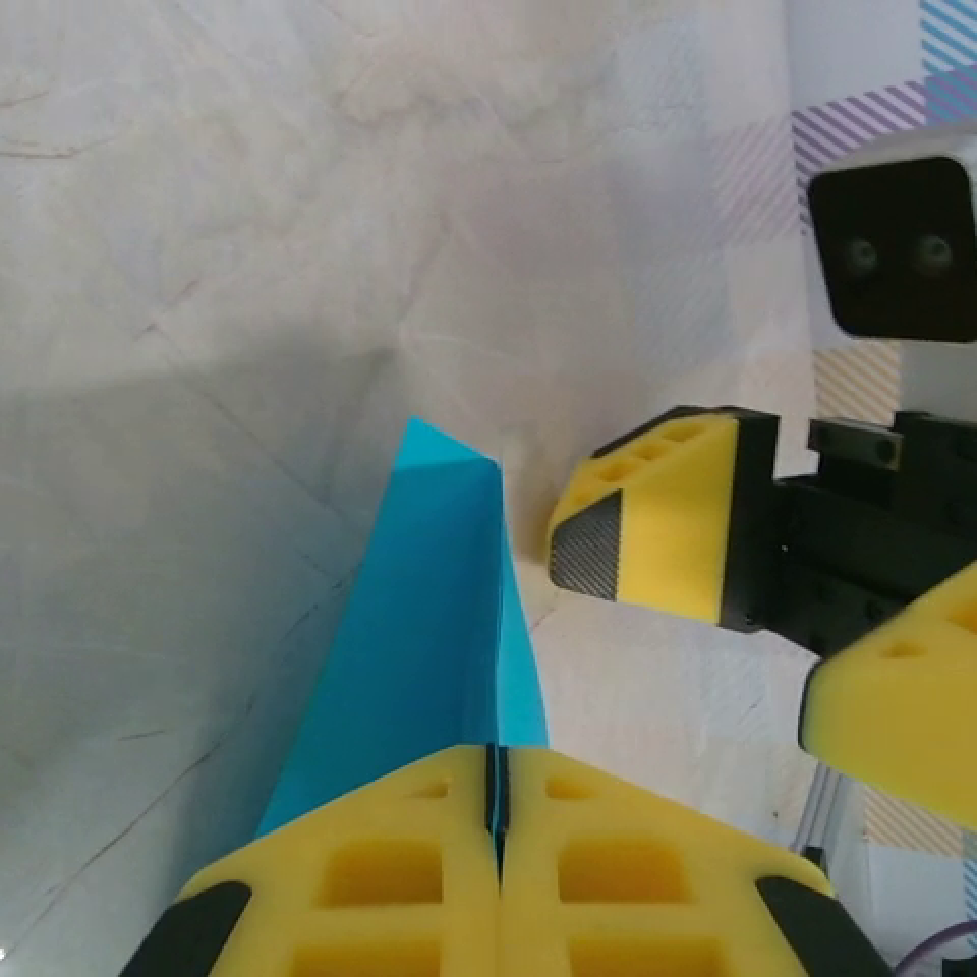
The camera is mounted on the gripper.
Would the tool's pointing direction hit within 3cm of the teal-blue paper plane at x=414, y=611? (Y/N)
Y
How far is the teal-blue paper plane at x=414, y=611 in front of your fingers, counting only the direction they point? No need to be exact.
About 0.03m
